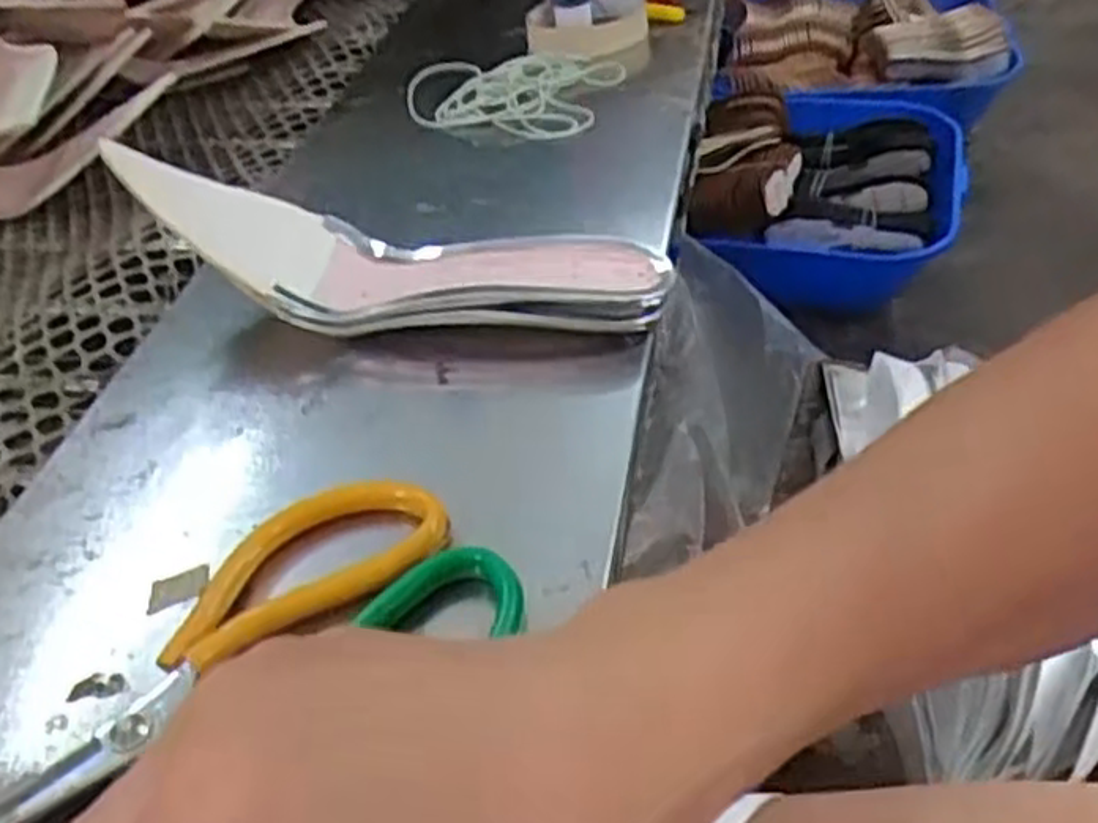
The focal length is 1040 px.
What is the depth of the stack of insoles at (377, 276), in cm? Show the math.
Edges: (103, 163), (673, 277)
Actual size ≈ 25.6 cm
Size in the image = √((673 - 103)² + (277 - 163)²) = 581 px
Depth = focal length · actual size / size in the image = 1040 · 25.6 / 581 = 45.8 cm
